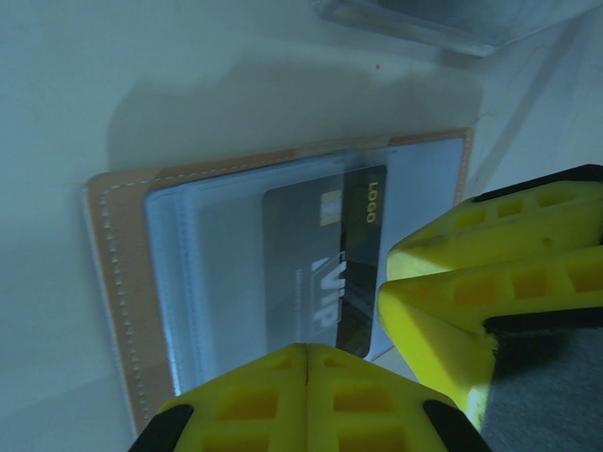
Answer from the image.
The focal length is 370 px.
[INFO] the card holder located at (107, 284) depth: 3.5 inches
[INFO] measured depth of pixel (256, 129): 4.1 inches
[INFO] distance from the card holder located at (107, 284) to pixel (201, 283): 0.9 inches
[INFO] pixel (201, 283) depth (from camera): 3.9 inches
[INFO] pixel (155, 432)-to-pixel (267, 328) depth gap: 2.4 inches
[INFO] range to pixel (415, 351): 3.7 inches
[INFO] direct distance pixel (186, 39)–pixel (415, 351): 3.7 inches
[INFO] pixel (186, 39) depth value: 3.4 inches
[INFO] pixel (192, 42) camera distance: 3.4 inches
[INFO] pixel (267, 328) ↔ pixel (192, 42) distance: 3.3 inches
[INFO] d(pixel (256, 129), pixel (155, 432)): 3.0 inches
